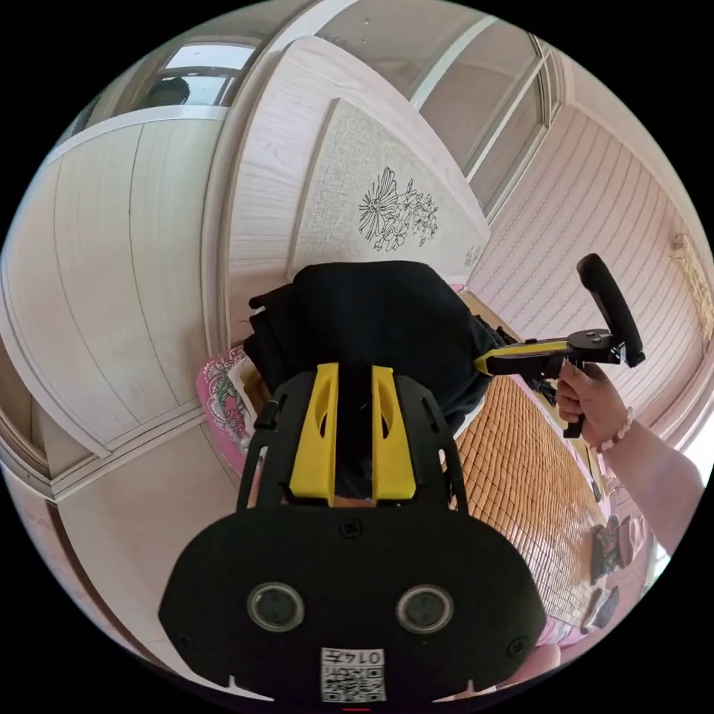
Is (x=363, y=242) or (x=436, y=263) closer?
(x=363, y=242)

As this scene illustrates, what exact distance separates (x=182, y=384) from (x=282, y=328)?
0.736 meters

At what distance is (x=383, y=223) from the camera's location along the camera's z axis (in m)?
0.559

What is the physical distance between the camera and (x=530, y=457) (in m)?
0.678

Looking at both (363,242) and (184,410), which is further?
(184,410)

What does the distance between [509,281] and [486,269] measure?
29.6cm

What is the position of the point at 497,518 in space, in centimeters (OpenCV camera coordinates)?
(38.9, 44.1, 42.0)

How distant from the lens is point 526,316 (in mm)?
1933

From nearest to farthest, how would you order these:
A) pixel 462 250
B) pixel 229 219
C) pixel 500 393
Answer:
1. pixel 229 219
2. pixel 500 393
3. pixel 462 250

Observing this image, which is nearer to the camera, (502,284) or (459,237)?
(459,237)

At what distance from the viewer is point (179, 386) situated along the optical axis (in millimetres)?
644

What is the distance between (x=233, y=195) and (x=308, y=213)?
0.167 metres

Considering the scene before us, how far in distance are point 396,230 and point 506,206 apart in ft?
7.281

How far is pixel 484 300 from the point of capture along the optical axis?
218.6cm

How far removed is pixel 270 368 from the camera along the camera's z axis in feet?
0.844

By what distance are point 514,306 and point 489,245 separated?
76.3 centimetres

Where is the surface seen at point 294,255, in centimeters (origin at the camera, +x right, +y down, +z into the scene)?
(-15.5, -25.2, 43.9)

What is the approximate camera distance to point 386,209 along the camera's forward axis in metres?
0.524

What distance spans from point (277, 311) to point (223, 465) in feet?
3.108

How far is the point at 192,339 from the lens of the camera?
0.572 meters

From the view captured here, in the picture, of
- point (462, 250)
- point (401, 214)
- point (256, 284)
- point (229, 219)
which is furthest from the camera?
point (462, 250)

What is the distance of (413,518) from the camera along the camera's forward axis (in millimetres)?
48

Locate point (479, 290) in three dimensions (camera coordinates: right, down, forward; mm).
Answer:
(1411, -869, 2186)
